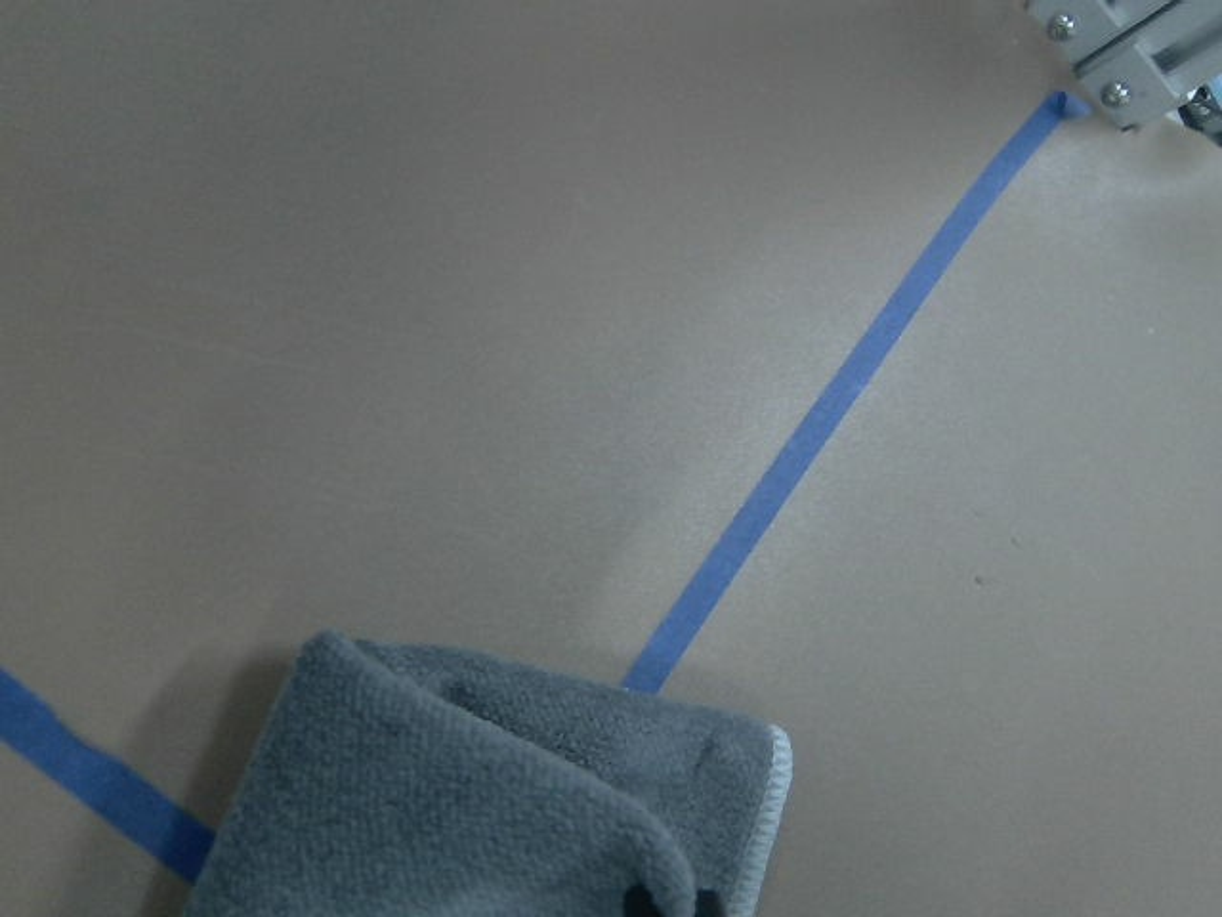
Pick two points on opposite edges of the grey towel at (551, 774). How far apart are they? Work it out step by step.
Real size ≈ 12.6 cm
Edge pixels: (247, 774), (789, 774)
Apparent size = 789 - 247 = 542 px
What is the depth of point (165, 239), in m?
0.208
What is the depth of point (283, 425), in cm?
21.1
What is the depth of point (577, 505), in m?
0.235
